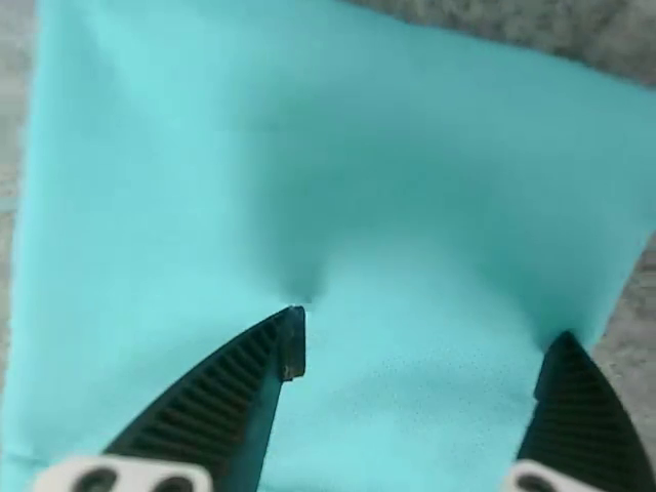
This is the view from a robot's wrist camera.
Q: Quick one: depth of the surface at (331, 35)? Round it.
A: 12cm
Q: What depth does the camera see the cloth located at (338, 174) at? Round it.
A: 13cm
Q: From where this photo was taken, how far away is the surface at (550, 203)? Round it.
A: 13cm
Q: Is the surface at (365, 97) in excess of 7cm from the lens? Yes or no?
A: yes
